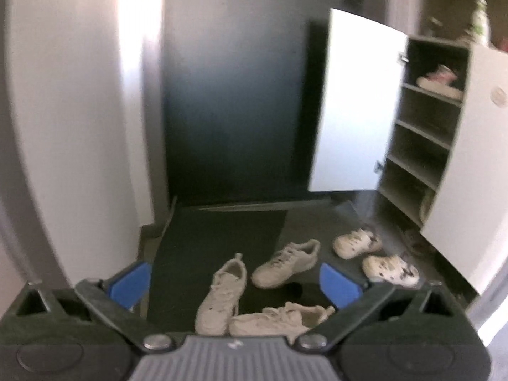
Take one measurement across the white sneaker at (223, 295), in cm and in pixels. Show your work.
Physical size ~ 9.0 cm
Endpoints: (210, 289), (237, 302)
Apparent size = sqrt((237 - 210)**2 + (302 - 289)**2) = 30 px
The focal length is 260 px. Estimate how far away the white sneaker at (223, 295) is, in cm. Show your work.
Distance from the camera = focal length * physical size / apparent size = 260 * 9.0 / 30 = 78.0 cm
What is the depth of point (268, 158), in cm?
124.0
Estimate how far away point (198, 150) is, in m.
1.157
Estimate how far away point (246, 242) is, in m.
1.072
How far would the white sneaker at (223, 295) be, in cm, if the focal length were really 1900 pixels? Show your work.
Distance from the camera = focal length * physical size / apparent size = 1900 * 9.0 / 30 = 570.0 cm
